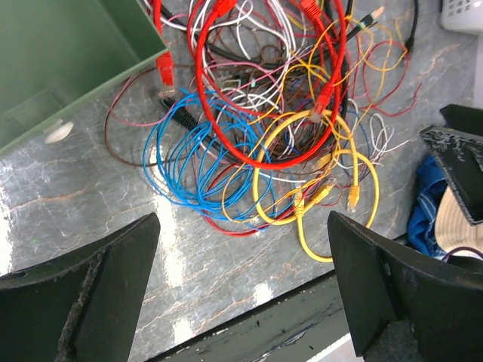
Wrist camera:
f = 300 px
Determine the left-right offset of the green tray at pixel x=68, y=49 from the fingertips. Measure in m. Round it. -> About 0.13 m to the left.
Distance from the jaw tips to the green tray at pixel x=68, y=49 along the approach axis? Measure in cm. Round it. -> 14 cm forward.
